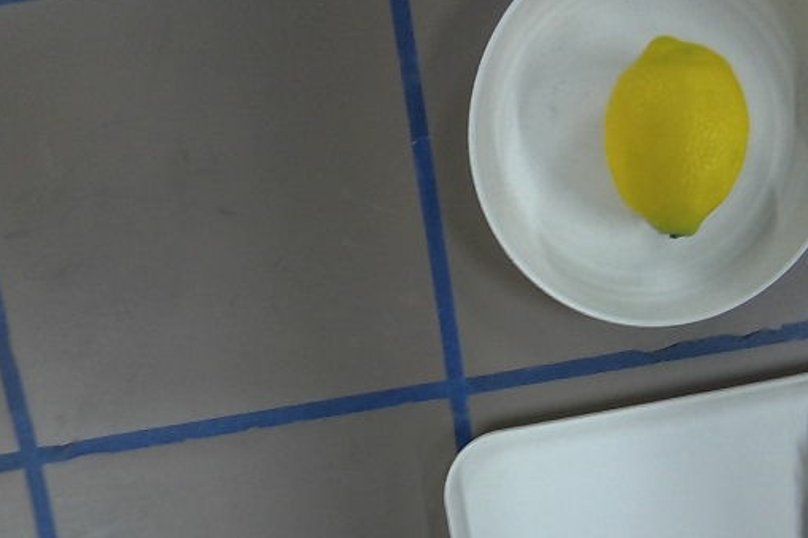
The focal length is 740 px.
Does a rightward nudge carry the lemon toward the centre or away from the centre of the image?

Away from the centre.

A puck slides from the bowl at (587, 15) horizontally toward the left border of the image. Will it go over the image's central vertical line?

Yes.

